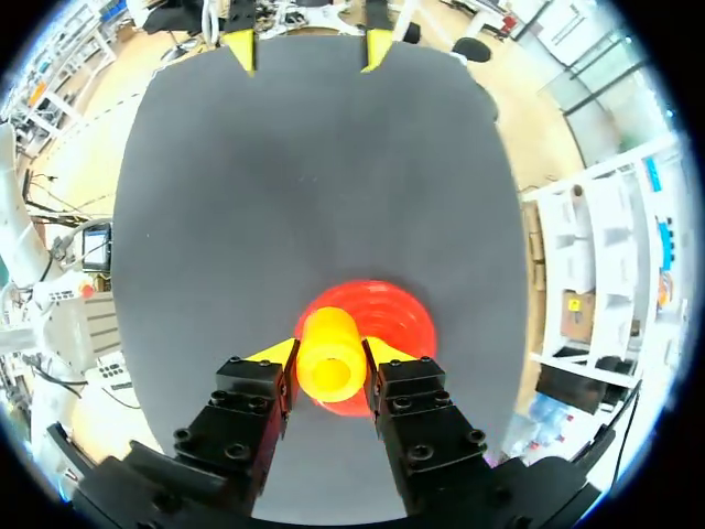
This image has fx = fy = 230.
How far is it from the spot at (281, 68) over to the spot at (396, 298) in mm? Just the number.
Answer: 385
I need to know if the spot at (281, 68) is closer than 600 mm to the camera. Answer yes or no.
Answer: yes
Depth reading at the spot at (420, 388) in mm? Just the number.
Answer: 71
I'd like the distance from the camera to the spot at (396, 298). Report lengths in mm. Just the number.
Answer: 250
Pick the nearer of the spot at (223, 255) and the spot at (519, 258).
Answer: spot at (223, 255)
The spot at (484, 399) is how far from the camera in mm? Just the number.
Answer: 275
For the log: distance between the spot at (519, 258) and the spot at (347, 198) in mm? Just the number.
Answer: 290
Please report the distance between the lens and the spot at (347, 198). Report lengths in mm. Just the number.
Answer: 274
